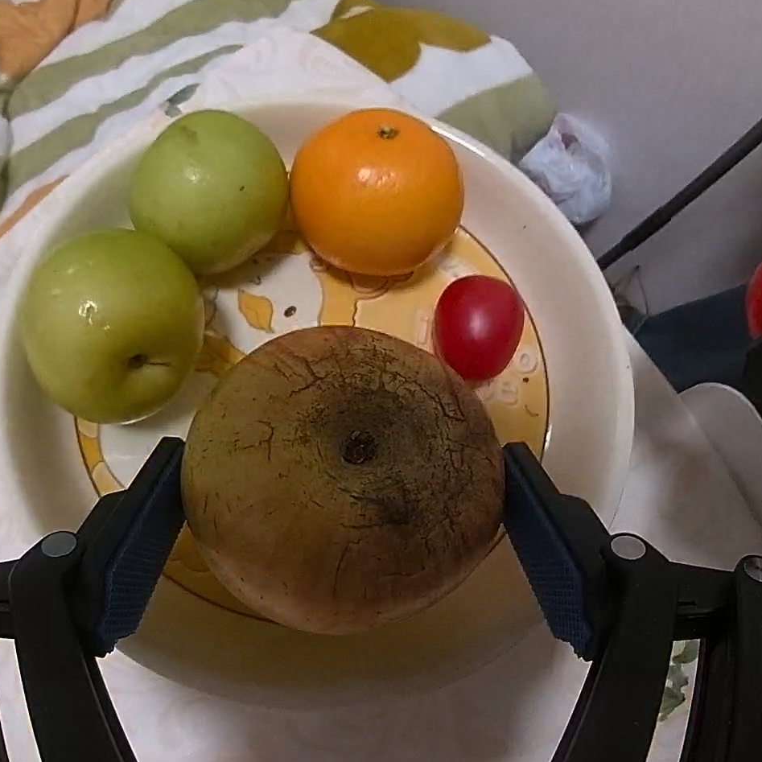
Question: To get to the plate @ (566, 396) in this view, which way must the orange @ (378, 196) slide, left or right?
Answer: right

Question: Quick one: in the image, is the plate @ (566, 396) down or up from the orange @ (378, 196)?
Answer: down

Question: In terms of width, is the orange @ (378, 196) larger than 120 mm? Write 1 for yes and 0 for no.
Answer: 0

